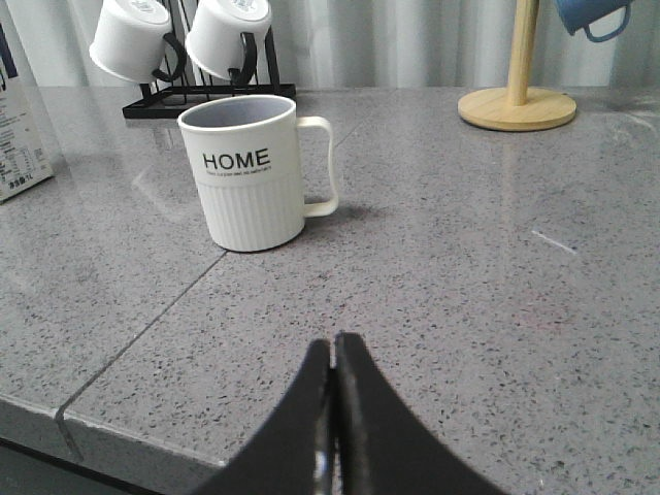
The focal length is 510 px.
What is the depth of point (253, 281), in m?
0.34
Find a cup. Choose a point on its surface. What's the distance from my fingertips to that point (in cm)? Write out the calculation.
Where the fingertips would meet: at (340, 375), depth: about 11.7 cm
Cup: at (239, 138), depth: about 32.5 cm
Ahead = object depth - fingertip depth = 32.5 - 11.7 = 20.8 cm
Right of the fingertips: about -5.9 cm
Down from the fingertips: about -9.4 cm
Total distance = sqrt(ahead^2 + right^2 + down^2) = sqrt(20.8^2 + (-5.9)^2 + (-9.4)^2) = 23.6 cm
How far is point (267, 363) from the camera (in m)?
0.27
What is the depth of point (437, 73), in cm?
75.4
